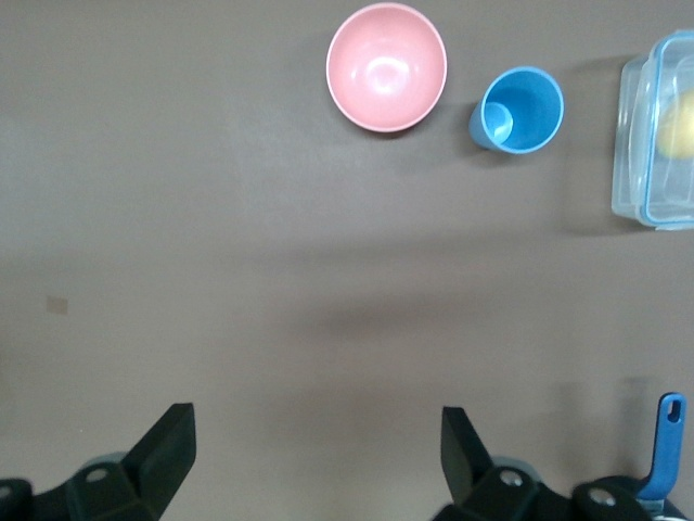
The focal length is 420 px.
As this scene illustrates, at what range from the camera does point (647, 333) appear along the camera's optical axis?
1.846 feet

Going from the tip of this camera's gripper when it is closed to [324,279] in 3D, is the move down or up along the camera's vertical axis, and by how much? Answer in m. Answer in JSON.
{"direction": "up", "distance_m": 0.037}

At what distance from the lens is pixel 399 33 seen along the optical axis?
0.479 metres

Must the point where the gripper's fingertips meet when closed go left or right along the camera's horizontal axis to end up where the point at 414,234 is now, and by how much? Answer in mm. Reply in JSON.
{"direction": "right", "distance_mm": 95}

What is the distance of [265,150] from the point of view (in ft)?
1.754

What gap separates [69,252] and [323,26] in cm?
44.8

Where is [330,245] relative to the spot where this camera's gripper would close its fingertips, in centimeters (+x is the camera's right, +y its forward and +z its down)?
(-1.5, 39.0, -8.1)

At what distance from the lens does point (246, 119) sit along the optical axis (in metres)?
0.528

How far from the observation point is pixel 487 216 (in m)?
0.541

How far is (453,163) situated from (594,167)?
0.583ft

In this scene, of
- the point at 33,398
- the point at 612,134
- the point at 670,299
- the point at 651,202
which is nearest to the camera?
the point at 651,202

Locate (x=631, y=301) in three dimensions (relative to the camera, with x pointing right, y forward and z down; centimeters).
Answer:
(37.6, 55.5, 5.2)

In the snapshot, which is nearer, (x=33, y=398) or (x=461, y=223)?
(x=461, y=223)

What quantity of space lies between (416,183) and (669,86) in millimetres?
297

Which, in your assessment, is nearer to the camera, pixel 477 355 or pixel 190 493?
pixel 477 355

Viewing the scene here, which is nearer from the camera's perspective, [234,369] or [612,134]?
[612,134]

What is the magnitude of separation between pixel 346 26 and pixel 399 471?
594 millimetres

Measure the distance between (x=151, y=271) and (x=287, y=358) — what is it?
0.724 feet

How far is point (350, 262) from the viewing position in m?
0.557

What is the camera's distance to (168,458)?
0.127 metres

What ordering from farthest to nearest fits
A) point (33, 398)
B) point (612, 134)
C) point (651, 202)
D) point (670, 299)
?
point (33, 398), point (670, 299), point (612, 134), point (651, 202)

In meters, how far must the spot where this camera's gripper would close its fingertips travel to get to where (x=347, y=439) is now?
0.484

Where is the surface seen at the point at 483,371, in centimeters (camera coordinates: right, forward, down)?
(18.5, 58.1, 15.2)

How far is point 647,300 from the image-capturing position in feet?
1.818

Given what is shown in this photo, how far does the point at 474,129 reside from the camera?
48.0cm

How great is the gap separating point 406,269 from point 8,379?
595 mm

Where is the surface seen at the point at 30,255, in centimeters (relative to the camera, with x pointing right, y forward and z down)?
(-43.7, 57.0, -0.9)
